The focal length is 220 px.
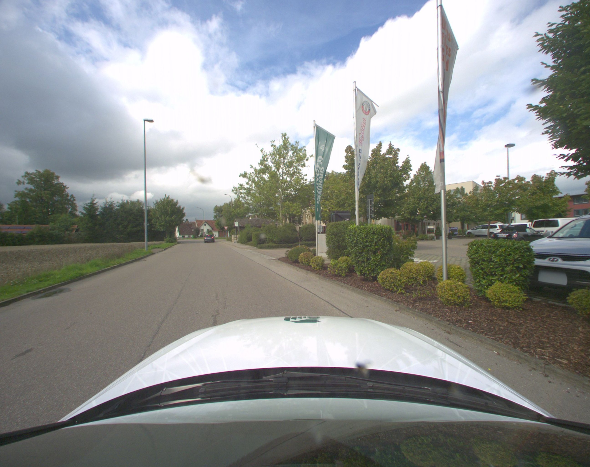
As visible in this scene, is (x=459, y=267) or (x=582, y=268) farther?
(x=459, y=267)

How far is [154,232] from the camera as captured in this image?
45.7 m

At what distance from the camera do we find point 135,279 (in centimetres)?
831

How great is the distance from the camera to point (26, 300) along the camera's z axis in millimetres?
5749

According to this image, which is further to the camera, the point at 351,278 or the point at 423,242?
the point at 423,242

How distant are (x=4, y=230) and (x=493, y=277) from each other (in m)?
64.2

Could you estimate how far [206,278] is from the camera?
814 cm

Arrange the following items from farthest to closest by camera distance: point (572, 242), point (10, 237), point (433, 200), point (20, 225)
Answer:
point (20, 225) → point (10, 237) → point (433, 200) → point (572, 242)

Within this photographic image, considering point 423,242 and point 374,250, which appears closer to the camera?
point 374,250

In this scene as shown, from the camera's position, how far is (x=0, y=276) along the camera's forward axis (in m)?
7.08

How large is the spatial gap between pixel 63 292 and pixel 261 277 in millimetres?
5930

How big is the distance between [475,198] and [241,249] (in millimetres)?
21216

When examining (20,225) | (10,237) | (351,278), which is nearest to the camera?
(351,278)

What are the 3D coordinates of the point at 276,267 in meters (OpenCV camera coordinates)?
(-1.00, 1.58, 9.92)

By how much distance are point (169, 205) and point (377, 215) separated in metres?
40.6

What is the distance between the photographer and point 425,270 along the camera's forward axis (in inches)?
242

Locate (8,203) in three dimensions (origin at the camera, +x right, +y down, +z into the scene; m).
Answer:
(-80.93, -7.73, 61.52)

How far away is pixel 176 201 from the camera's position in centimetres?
4629

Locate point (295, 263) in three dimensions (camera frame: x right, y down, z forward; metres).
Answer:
(-0.18, 1.45, 10.36)

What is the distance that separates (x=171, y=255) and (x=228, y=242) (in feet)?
59.2

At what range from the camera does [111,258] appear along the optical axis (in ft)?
43.3

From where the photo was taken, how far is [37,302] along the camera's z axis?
5641mm

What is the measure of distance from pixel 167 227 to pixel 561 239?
166 feet
